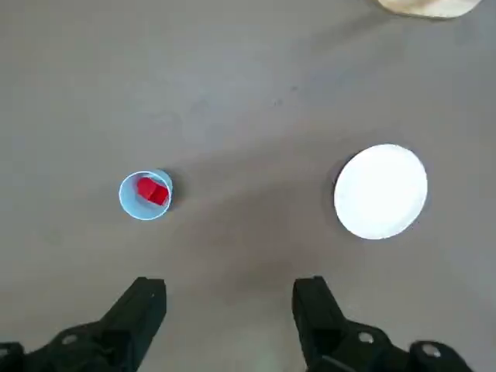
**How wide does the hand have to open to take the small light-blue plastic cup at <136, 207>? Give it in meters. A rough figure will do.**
around 0.08 m

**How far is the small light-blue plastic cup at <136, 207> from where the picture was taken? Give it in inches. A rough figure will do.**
around 19 in

